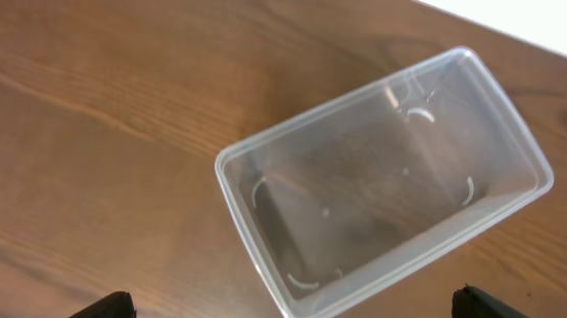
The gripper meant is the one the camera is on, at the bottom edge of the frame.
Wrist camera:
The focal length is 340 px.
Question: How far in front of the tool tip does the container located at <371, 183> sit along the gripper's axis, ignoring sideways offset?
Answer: about 321 mm

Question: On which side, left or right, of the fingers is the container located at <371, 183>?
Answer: right

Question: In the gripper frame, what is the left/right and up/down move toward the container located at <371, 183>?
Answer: right: 87 mm, down: 116 mm

